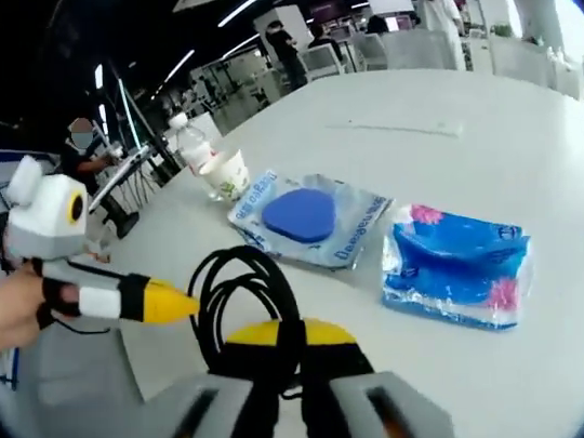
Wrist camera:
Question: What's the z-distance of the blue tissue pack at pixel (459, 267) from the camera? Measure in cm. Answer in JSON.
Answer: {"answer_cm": 14.6}

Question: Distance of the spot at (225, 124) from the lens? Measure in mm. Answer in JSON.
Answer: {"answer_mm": 4358}

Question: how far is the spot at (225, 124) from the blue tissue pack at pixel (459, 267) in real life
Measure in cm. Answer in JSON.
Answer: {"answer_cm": 492.2}

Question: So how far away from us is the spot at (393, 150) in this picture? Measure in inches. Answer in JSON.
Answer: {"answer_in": 12.7}

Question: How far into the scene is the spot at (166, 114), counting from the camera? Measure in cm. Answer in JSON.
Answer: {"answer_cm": 428.9}

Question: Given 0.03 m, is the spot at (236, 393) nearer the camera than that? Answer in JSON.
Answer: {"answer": false}

